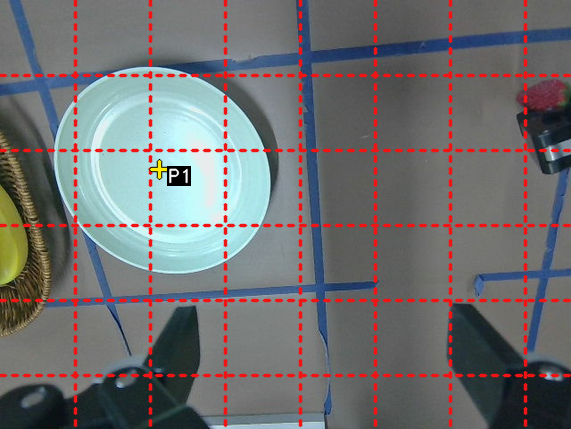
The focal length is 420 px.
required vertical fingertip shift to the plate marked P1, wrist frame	up by 0.030 m
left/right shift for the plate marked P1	left by 0.142 m
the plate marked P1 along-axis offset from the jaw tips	0.244 m
